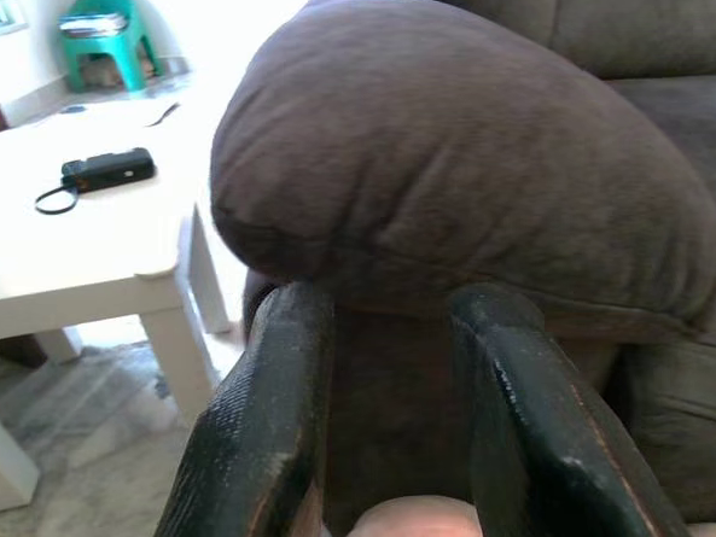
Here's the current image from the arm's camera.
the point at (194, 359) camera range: 556mm.
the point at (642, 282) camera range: 207mm.
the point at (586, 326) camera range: 219mm.
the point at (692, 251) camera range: 213mm.
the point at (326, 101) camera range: 188mm.
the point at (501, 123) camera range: 190mm.
